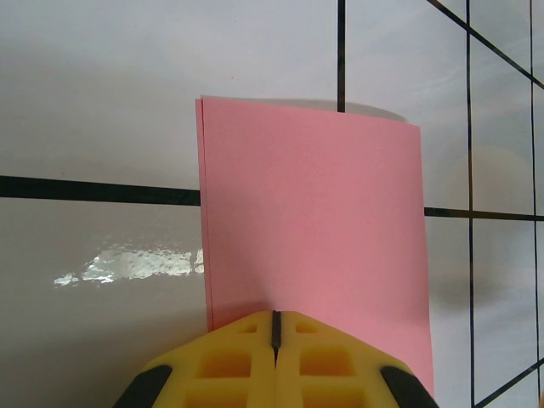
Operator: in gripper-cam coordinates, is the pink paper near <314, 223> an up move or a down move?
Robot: To aim directly at the pink paper near <314, 223>, the end effector must shift, in its own camera frame, up.
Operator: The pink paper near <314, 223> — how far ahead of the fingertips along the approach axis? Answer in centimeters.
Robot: To be level with the pink paper near <314, 223>, the gripper must still advance 2.7 cm.
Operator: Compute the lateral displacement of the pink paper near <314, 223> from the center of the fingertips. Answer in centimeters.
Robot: In the left-right direction, the pink paper near <314, 223> is displaced from the claw by 1.3 cm right.
